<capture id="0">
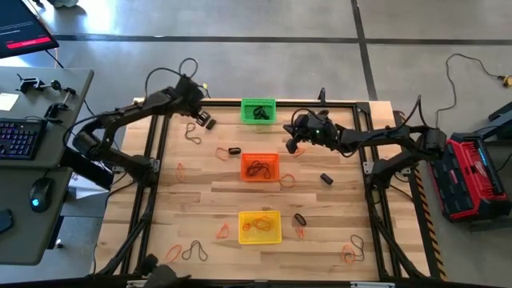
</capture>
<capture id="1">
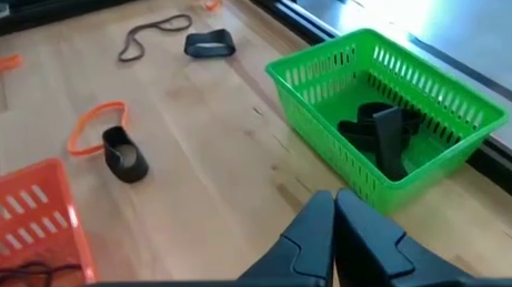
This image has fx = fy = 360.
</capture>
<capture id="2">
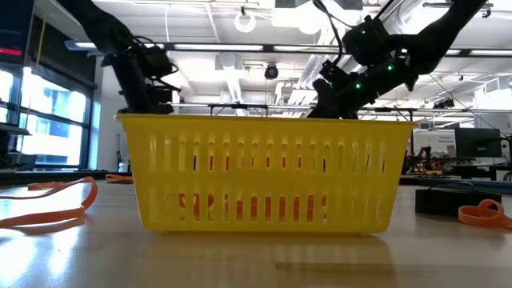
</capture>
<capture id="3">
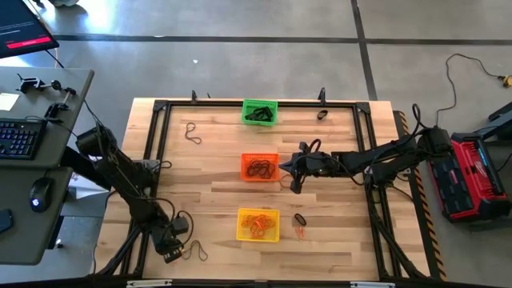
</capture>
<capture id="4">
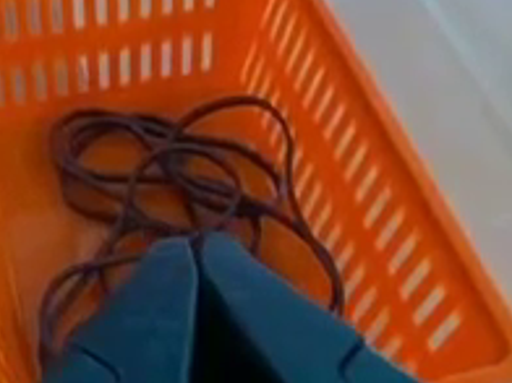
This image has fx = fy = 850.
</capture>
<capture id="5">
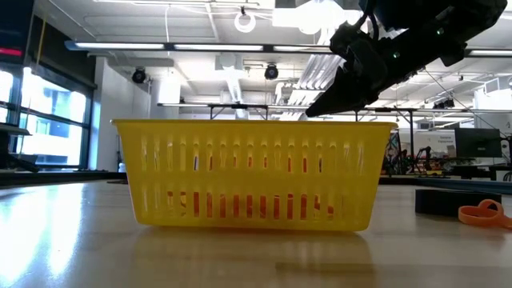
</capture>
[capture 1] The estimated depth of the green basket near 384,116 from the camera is 246 millimeters.
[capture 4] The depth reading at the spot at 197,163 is 268 millimeters.
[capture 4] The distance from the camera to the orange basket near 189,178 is 254 millimeters.
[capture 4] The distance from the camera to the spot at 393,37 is 321 millimeters.
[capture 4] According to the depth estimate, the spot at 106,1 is 253 millimeters from the camera.
